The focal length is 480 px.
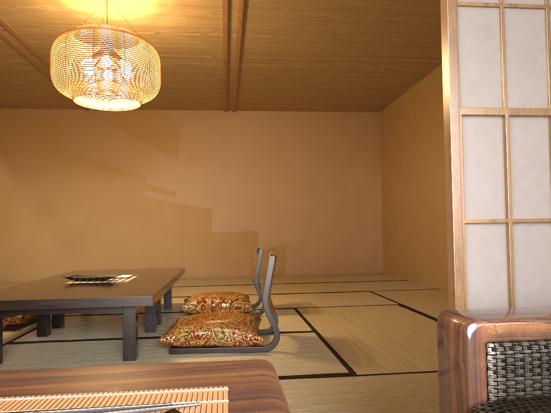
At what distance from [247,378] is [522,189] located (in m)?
2.44

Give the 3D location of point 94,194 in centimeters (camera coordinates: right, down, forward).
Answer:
(-262, -31, 692)

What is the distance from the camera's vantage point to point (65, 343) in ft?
9.87

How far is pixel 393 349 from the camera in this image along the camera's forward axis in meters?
2.72

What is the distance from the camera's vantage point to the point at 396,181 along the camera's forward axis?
6.72 metres

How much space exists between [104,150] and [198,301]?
13.2ft

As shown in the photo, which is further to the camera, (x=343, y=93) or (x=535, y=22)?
(x=343, y=93)

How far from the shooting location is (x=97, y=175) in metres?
6.93

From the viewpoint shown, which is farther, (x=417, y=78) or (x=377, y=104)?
(x=377, y=104)

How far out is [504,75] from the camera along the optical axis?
4.25ft

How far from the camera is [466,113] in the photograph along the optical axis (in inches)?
50.1

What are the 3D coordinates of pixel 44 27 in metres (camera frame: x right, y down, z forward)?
(-2.02, -1.65, 4.17)

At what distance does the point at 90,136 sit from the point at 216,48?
3095mm

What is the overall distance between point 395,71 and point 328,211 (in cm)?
246

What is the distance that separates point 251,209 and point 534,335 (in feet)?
20.9

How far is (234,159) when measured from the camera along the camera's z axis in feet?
23.4

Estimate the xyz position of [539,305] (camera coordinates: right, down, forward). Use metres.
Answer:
(1.20, 0.40, 2.16)

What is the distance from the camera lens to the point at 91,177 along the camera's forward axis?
6.92 meters

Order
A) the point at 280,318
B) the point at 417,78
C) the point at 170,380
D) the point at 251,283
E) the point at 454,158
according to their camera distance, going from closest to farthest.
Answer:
the point at 170,380 → the point at 454,158 → the point at 280,318 → the point at 417,78 → the point at 251,283

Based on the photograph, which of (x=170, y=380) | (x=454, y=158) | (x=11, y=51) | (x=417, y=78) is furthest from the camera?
(x=417, y=78)

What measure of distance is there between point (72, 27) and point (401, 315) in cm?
372

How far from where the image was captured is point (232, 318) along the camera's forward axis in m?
2.89

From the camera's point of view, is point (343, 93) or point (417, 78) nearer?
point (417, 78)
